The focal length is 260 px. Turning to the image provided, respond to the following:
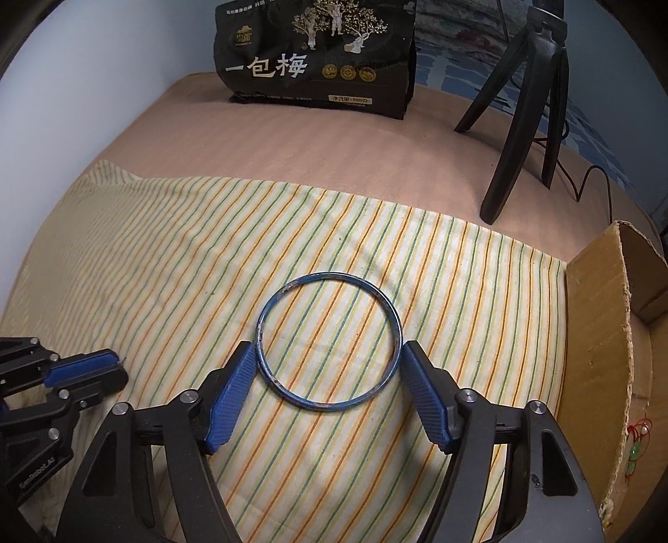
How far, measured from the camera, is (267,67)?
0.21 meters

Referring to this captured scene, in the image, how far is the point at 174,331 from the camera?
0.12m

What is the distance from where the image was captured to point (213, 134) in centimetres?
22.5

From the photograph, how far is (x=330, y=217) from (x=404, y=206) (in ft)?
0.16

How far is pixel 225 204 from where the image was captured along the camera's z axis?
166mm

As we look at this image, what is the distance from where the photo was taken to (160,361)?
11.7cm

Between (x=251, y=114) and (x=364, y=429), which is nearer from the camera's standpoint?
(x=364, y=429)

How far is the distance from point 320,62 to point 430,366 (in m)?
0.27

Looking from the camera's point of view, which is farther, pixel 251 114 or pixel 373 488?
pixel 251 114

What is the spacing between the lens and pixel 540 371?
101 millimetres

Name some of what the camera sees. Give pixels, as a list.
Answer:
- blue bangle (329, 338)
- black snack bag (317, 54)
- cardboard box (606, 355)
- beaded trinket (637, 447)
- black tripod (526, 113)

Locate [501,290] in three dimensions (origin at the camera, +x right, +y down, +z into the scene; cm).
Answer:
(10.1, 0.7, 12.6)

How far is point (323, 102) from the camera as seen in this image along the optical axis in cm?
23.0

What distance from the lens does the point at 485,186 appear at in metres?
0.17

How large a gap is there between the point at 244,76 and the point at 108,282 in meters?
0.26

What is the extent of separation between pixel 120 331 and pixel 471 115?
35.0 centimetres

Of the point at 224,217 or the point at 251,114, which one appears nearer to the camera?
the point at 224,217

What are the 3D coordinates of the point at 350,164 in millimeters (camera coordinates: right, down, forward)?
(16, -87, 184)
